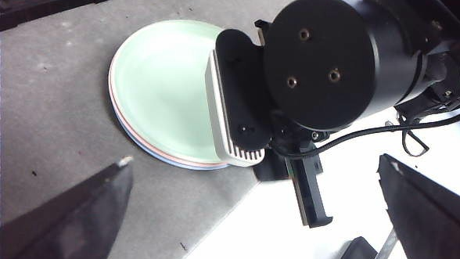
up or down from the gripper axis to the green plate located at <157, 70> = down
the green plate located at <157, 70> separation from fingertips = 353 mm
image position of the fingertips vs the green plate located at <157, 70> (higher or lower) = lower
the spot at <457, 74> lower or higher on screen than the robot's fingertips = higher
